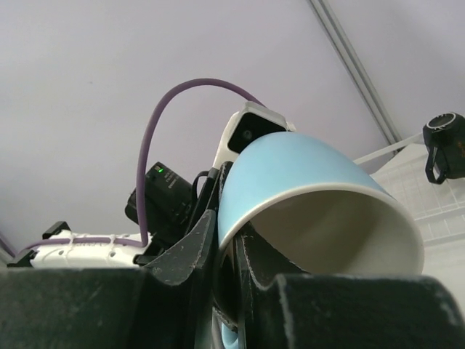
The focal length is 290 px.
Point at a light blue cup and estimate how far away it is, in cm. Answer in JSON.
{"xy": [307, 199], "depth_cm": 17.5}
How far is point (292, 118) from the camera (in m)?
0.79
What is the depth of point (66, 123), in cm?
67.5
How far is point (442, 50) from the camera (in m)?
0.55
